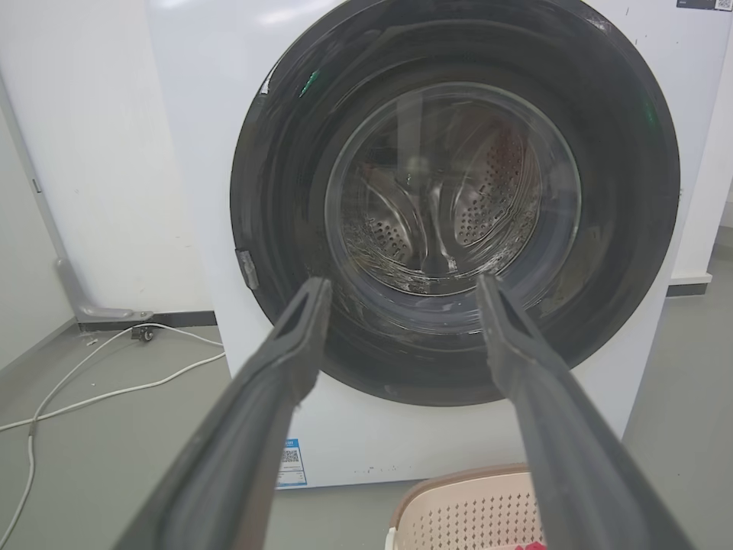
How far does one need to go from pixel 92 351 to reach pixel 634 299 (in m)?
1.351

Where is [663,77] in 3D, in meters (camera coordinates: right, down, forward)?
(0.323, -0.217, 0.360)

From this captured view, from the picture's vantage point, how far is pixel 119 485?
2.423 ft

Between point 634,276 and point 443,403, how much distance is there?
0.291 meters

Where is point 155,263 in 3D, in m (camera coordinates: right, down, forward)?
(-0.598, -0.035, 1.139)

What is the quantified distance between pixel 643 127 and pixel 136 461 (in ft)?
3.283

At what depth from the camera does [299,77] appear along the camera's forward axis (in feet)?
1.191

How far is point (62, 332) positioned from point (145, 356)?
31.2 centimetres

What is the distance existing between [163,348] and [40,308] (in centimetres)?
32.5

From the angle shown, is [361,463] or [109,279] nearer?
[361,463]

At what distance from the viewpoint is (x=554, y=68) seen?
1.117 ft

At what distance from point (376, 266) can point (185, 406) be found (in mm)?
656

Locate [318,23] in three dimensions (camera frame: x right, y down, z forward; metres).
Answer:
(-0.045, -0.233, 0.345)

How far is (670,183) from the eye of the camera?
0.361m

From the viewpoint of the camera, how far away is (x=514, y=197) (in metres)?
0.474

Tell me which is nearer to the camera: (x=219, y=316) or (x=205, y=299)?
(x=219, y=316)

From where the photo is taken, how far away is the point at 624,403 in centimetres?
55.5

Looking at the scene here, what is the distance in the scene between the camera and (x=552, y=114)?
371 millimetres

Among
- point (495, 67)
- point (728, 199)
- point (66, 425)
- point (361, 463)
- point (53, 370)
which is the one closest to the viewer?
point (495, 67)

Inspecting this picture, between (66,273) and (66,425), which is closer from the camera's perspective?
(66,425)

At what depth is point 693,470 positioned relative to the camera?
60.5 centimetres

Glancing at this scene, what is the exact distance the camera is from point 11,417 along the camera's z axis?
92.9cm

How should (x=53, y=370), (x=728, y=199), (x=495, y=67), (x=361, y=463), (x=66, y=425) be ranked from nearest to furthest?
1. (x=495, y=67)
2. (x=361, y=463)
3. (x=66, y=425)
4. (x=53, y=370)
5. (x=728, y=199)
